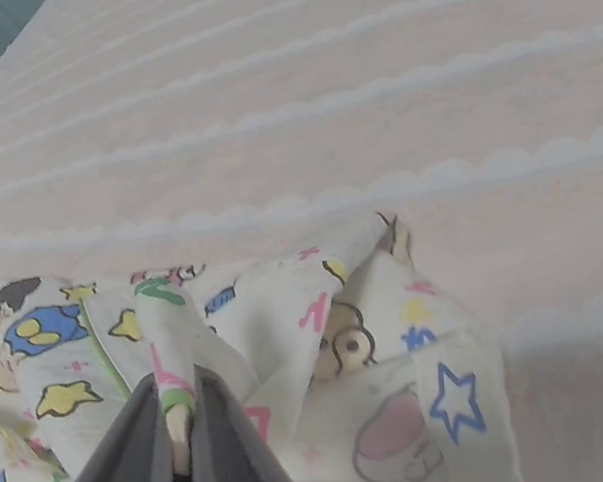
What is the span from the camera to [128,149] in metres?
0.28

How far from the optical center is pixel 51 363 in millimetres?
151

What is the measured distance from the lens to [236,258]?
199mm

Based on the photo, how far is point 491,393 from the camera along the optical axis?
0.414ft

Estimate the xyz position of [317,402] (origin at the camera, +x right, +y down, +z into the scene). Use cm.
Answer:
(0.8, 6.2, 15.0)

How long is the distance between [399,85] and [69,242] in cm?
25.2

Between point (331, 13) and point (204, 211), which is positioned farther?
point (331, 13)

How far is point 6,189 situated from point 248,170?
292mm

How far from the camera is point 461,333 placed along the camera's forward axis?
14.0cm

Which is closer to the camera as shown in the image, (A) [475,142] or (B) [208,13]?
(A) [475,142]

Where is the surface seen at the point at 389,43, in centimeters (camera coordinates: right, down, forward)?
(6.7, -13.2, 25.0)

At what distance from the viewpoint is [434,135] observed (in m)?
0.20

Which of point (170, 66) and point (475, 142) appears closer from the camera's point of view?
point (475, 142)

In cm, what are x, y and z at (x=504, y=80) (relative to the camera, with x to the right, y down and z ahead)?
(12.1, -8.4, 20.6)

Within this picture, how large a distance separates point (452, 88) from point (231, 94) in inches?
6.16

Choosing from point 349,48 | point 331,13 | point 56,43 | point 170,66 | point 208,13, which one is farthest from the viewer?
point 56,43

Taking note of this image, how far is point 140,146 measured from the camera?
0.28 meters

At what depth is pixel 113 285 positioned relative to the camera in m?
0.21

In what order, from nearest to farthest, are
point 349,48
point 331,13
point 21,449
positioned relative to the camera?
point 21,449 < point 349,48 < point 331,13

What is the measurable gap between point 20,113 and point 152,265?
419 mm

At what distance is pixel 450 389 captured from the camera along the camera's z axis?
13.4cm

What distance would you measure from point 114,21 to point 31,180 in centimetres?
32.2

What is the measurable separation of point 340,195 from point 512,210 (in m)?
0.08
